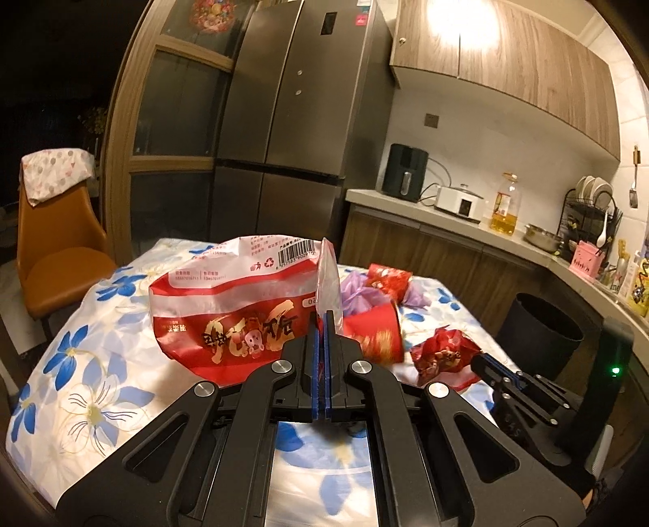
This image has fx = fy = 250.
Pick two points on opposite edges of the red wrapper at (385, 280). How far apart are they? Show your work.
Real size ≈ 8.0 cm
Edges: (367, 274), (407, 289)
Size in pixels = √((407 − 367)² + (289 − 274)²) = 43 px
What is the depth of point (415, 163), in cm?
118.9
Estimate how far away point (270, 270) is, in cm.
14.7
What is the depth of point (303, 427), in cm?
18.8
